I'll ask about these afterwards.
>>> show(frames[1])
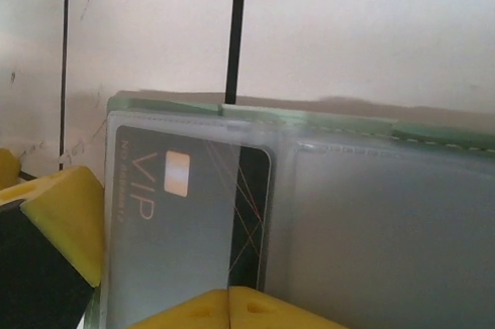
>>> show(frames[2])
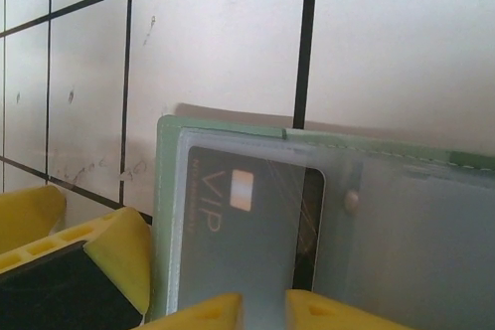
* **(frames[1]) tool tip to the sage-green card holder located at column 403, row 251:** 4.1 centimetres
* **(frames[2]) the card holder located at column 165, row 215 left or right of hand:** Left
